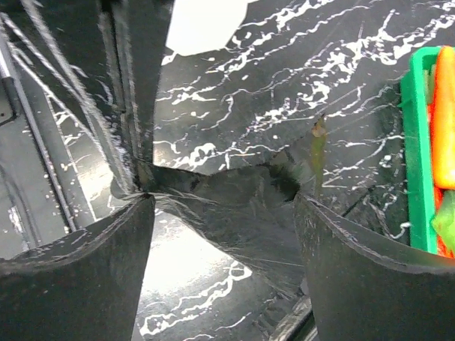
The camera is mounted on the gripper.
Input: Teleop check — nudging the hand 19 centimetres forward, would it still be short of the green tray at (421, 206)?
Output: No
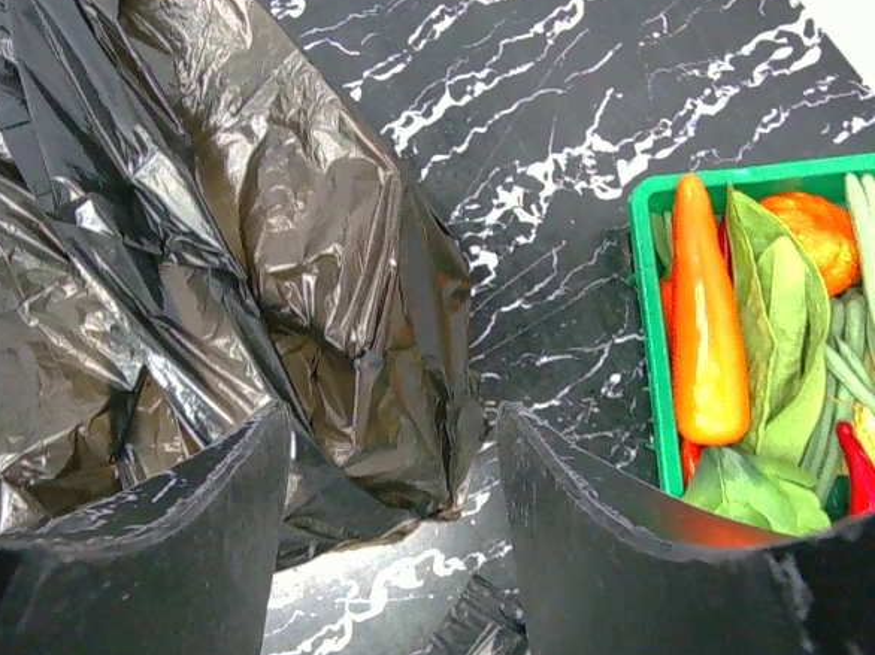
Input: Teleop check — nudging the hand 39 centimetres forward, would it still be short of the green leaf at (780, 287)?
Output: No
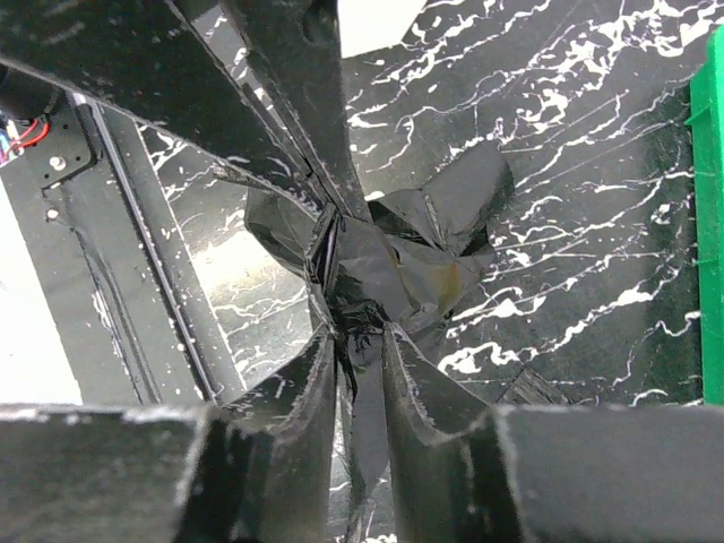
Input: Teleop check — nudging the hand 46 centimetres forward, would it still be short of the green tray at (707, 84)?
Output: No
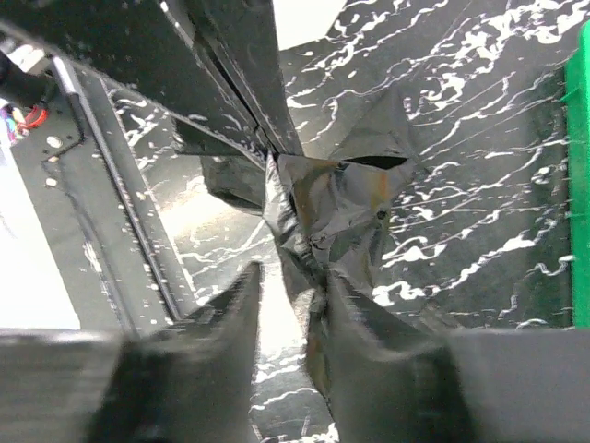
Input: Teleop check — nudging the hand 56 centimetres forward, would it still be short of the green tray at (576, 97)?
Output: No
